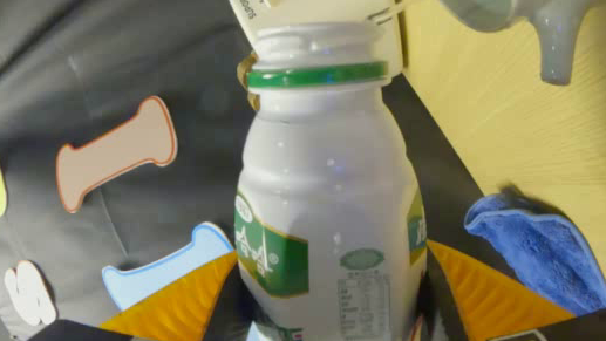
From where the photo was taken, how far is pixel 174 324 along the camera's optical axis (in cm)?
9.7

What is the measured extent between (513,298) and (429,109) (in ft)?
1.738

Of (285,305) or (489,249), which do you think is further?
(489,249)

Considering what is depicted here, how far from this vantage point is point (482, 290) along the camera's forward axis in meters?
0.107

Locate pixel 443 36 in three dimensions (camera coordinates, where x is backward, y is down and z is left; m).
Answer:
(-0.350, -0.152, -0.145)

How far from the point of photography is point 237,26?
0.688 meters

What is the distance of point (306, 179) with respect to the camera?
9.6 cm

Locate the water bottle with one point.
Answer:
[327,223]

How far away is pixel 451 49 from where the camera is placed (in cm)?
35.5

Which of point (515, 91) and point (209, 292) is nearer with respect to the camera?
point (209, 292)

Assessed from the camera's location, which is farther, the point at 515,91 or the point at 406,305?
the point at 515,91

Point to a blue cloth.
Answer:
(538, 246)

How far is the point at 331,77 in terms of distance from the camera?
0.092 meters

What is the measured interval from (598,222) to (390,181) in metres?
0.293

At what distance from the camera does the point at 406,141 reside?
59.2 cm

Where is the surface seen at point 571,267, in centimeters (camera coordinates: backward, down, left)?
(-33.7, 14.6, -29.0)

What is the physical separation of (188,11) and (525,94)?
2.211 feet

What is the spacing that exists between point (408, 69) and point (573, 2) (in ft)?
1.605

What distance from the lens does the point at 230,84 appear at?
66.7 cm
